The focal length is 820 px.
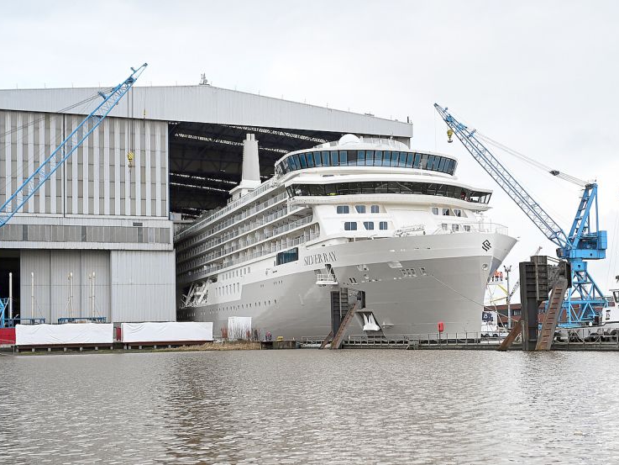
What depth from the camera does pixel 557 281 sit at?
127 feet

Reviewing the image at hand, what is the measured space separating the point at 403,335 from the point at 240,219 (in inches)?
922

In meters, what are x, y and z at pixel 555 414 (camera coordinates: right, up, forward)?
(4.53, -3.34, 14.99)

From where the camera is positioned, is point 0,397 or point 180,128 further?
point 180,128

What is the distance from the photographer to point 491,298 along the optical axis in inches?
2684

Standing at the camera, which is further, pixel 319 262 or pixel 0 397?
pixel 319 262

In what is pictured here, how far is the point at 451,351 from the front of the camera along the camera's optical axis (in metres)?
40.0

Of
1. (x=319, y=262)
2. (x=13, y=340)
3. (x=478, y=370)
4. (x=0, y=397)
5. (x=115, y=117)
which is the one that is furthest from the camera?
(x=115, y=117)

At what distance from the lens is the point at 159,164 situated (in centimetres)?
7568

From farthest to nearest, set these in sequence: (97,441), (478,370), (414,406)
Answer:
(478,370)
(414,406)
(97,441)

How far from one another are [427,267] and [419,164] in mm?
13555

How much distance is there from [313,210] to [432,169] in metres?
9.76

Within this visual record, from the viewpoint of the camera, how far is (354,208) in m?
52.3

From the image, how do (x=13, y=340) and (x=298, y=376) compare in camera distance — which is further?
(x=13, y=340)

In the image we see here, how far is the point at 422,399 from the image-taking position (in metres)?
18.0

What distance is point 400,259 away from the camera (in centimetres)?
4580

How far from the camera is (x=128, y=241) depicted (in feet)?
243

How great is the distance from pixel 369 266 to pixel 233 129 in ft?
117

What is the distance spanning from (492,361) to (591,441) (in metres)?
19.1

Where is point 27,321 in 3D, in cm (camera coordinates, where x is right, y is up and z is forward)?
(-2473, -781, 7291)

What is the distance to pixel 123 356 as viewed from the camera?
4895 cm

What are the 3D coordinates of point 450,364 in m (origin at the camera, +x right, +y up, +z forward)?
(5.16, -4.82, 29.89)

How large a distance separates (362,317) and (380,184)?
8951mm
